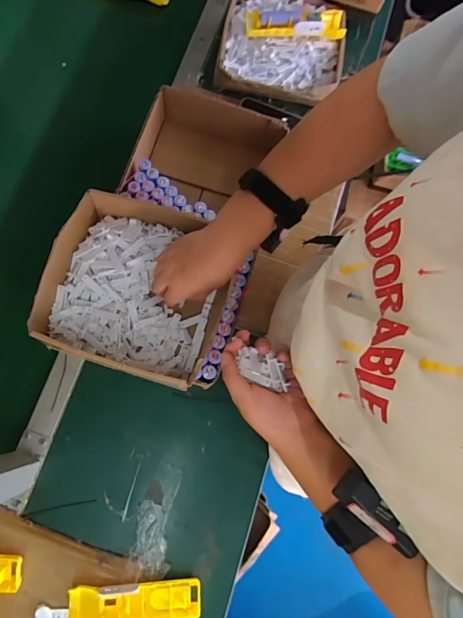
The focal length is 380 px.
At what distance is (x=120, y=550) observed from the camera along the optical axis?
1.587ft

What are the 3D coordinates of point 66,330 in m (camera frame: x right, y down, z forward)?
(-0.209, 0.027, 0.444)

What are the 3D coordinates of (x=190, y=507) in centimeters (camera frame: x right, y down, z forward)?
(-6.3, 27.4, 51.1)

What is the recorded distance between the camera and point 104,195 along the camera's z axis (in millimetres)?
446

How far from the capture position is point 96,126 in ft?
2.583

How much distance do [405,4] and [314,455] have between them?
1.227 m

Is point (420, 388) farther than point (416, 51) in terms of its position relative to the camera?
No

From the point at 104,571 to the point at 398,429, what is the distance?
1.463 ft

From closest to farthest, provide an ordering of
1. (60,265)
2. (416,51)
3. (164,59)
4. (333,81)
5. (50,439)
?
(416,51)
(60,265)
(50,439)
(333,81)
(164,59)

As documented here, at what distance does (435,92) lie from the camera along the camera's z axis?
11.76 inches

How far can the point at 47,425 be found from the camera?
506mm

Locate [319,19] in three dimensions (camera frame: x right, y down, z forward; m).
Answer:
(0.132, -0.463, 0.634)

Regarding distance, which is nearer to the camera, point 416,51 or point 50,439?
point 416,51

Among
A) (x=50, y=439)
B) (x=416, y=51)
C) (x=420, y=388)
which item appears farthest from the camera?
(x=50, y=439)

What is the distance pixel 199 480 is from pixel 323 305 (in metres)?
0.318

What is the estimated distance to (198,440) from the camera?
0.530 m

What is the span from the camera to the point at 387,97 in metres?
0.333

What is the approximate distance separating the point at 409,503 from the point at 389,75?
1.038 ft

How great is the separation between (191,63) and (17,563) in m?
0.828

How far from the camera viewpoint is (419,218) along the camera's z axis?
243mm

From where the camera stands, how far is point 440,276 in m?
0.231

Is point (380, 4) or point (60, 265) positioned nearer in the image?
point (60, 265)

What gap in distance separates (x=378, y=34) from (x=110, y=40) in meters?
0.495
